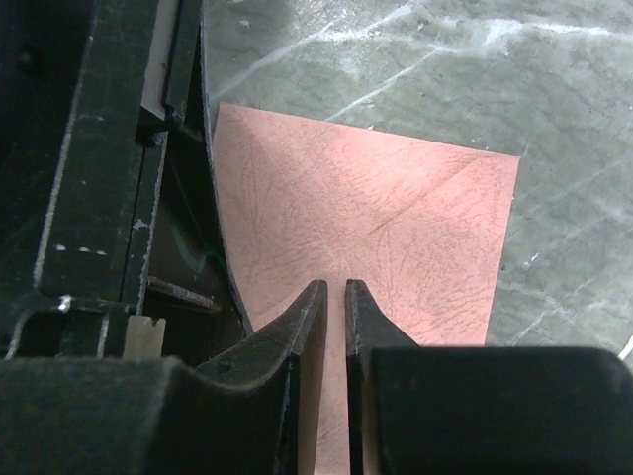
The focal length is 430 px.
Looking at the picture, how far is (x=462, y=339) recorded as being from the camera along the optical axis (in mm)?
151

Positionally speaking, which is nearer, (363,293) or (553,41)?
(363,293)

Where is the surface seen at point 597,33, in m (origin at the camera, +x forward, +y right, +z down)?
(0.149, 0.104, -0.076)

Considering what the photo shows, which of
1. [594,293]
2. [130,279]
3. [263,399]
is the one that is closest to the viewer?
[263,399]

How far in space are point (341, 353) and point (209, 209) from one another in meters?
0.071

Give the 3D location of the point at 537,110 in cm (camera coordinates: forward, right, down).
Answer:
(15.0, 8.1, -4.7)

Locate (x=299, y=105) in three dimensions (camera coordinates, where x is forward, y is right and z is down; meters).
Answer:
(0.157, -0.006, -0.048)

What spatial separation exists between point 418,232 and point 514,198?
38mm

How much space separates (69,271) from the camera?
0.058 metres

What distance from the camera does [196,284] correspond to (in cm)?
12.0

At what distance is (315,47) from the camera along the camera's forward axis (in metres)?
0.157

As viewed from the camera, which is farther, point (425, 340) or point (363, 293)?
point (425, 340)

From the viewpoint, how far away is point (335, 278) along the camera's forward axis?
154 mm

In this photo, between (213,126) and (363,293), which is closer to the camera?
(363,293)

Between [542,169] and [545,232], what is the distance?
2.3cm

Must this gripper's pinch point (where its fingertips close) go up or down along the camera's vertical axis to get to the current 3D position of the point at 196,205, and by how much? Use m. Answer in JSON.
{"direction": "up", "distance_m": 0.027}

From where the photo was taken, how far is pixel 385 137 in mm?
154

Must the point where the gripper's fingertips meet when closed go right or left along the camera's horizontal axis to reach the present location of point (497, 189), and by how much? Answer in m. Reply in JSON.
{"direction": "right", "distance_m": 0.058}

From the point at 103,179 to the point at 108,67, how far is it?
0.056 ft

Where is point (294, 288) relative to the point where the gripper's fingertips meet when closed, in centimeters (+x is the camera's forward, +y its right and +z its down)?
(0.6, -1.5, 0.0)

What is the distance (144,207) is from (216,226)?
0.136 ft

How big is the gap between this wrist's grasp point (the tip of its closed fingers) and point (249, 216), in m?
0.041

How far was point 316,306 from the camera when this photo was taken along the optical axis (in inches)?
4.64

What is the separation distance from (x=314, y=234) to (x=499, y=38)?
0.326 ft

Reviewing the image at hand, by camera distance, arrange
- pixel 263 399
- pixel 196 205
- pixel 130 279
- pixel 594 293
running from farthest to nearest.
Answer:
1. pixel 594 293
2. pixel 196 205
3. pixel 130 279
4. pixel 263 399

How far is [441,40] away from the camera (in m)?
0.153

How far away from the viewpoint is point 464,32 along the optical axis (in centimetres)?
15.2
